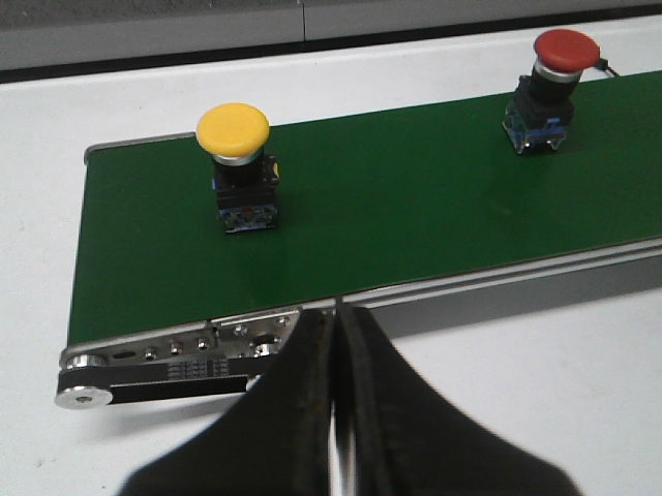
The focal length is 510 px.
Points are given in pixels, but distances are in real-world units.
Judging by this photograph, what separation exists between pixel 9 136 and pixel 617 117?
20.32 inches

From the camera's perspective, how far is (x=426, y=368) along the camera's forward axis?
33.8cm

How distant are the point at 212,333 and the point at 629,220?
26.5 cm

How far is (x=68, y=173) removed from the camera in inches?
17.46

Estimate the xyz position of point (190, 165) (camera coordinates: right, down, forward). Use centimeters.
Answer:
(-9.8, -4.1, 35.2)

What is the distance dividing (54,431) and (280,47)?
411mm

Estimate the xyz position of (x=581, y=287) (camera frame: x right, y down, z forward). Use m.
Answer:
(0.183, 0.046, 0.373)

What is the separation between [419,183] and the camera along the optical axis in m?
0.343

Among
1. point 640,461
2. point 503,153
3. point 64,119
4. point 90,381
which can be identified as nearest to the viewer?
point 90,381

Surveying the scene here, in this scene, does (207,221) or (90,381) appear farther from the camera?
(207,221)

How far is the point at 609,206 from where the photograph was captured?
0.331 metres

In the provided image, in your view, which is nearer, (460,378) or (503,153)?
(460,378)

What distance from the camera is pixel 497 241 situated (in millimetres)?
314

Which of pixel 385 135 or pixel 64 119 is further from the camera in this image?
pixel 64 119

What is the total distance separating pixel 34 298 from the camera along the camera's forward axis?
36.8cm

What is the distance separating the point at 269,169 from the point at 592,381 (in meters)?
0.247

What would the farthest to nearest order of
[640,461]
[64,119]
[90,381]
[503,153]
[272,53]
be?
[272,53], [64,119], [503,153], [640,461], [90,381]

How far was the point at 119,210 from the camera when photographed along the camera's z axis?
329 millimetres

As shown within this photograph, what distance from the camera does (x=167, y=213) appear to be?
1.073ft

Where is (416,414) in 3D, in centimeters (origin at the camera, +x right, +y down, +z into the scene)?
(1.2, 2.7, 7.3)

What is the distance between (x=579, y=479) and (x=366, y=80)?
0.388 meters

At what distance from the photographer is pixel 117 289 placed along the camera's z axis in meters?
0.293

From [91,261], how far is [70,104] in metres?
0.260
